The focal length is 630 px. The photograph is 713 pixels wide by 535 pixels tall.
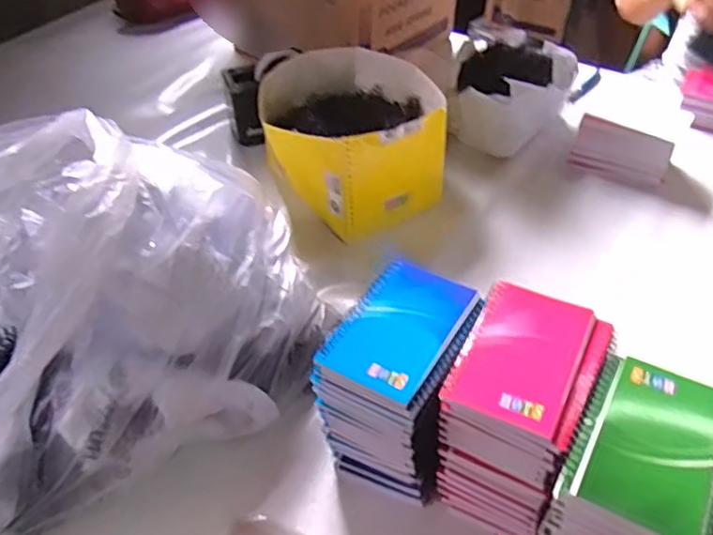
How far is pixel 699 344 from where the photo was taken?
681 mm

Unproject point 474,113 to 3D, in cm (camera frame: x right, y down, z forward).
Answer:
(16.4, -21.4, 86.4)

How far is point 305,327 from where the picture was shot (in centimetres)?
63.8

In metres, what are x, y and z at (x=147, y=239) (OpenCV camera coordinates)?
(-0.170, -0.023, 0.526)

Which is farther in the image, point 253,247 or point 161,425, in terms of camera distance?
point 253,247

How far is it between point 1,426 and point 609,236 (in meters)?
0.673

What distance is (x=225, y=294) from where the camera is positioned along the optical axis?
55.8cm

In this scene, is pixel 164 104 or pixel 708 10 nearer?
pixel 708 10

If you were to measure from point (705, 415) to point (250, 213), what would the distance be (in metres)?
0.410

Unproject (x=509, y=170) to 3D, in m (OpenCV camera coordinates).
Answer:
(0.220, -0.139, 0.888)

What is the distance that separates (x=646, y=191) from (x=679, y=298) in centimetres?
17.6

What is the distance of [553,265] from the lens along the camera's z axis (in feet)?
2.467

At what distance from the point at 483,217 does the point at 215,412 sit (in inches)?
17.16

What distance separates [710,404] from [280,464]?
0.363m

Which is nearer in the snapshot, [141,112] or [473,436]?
[473,436]

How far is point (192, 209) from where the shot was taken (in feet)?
1.804

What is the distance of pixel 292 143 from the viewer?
2.404ft

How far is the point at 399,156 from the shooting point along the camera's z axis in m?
0.727

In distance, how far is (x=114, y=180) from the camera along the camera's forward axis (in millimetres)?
507

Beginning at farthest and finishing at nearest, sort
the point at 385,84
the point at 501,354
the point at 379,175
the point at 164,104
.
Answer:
the point at 164,104 → the point at 385,84 → the point at 379,175 → the point at 501,354

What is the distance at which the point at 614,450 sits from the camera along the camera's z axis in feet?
1.326

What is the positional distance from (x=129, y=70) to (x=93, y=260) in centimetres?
78.6

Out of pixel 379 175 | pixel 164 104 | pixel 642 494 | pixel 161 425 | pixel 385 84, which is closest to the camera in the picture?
pixel 642 494
